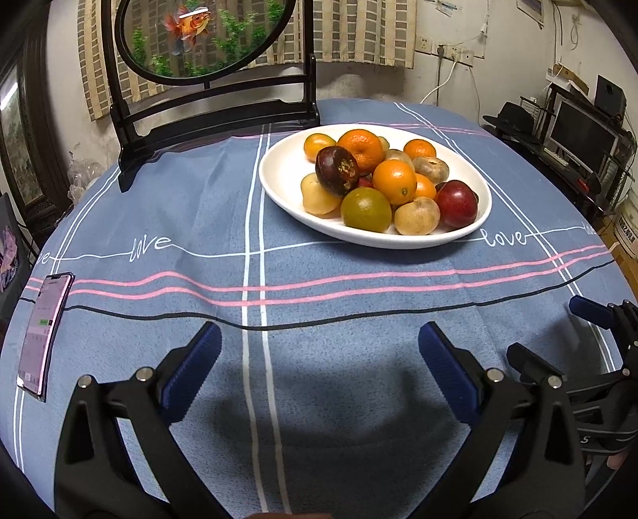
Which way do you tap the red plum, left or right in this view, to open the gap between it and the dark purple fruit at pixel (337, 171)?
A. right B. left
A

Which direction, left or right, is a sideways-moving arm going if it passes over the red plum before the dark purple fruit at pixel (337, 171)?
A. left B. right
A

